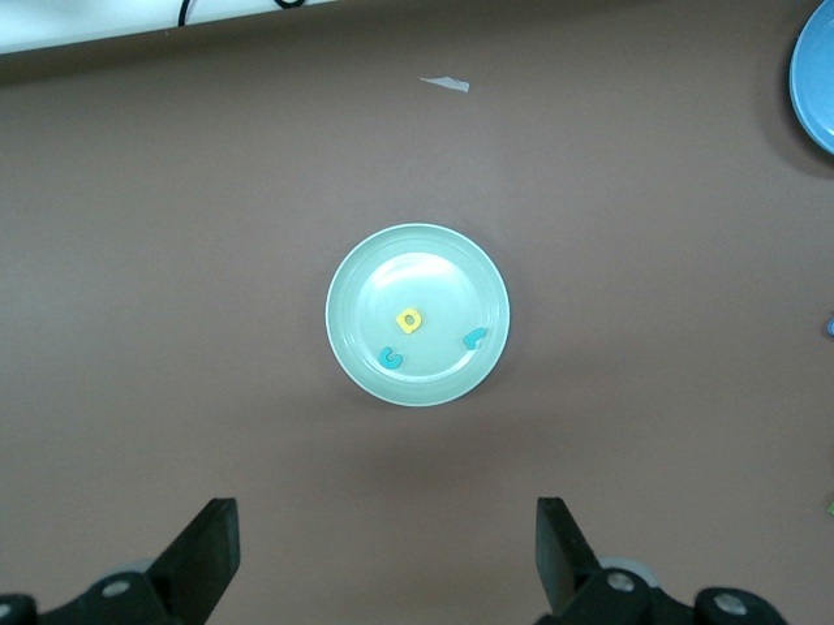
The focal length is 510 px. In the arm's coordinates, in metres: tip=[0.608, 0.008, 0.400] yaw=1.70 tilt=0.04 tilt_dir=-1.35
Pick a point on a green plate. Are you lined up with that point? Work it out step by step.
Green plate: at (418, 302)
Spot straight below the gripper: (425, 340)
Gap right in the image ~ -0.007 m
Gap up in the image ~ 0.042 m
Image right, in the arm's axes = (cos(yaw), sin(yaw)) = (cos(1.70), sin(1.70)) = (-0.129, 0.992)
Image up, in the arm's axes = (-sin(yaw), cos(yaw)) = (-0.992, -0.129)
Move = gap right * image right + gap up * image up = -0.007 * (-0.129, 0.992) + 0.042 * (-0.992, -0.129) = (-0.041, -0.012) m
New position = tip + move = (0.608, 0.008) + (-0.041, -0.012) = (0.567, -0.004) m
Length of the move = sqrt((-0.041)**2 + (-0.012)**2) = 0.043 m
Lined up (within 0.02 m)? 0.043 >= 0.02, so no
